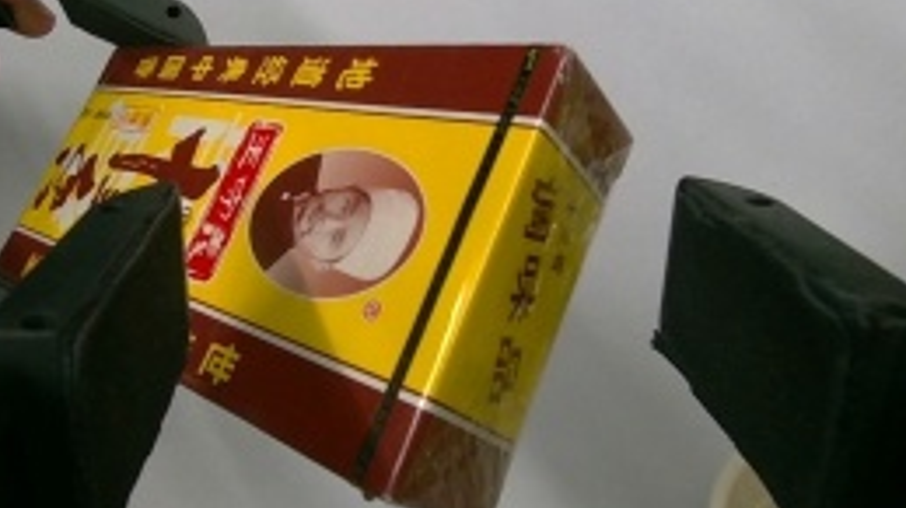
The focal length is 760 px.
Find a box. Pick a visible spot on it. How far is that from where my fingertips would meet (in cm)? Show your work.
Where the fingertips would meet: pixel (422, 234), depth ≈ 11.2 cm
Box: pixel (393, 173), depth ≈ 10.9 cm
Ahead = object depth − fingertip depth = 10.9 − 11.2 = -0.3 cm
Right of the fingertips ≈ -0.4 cm
Down from the fingertips ≈ -0.9 cm
Distance = √(ahead² + right² + down²) = √((-0.3)² + (-0.4)² + (-0.9)²) = 1.0 cm
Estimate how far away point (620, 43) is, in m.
0.280
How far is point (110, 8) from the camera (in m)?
0.164
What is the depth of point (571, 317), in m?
0.239
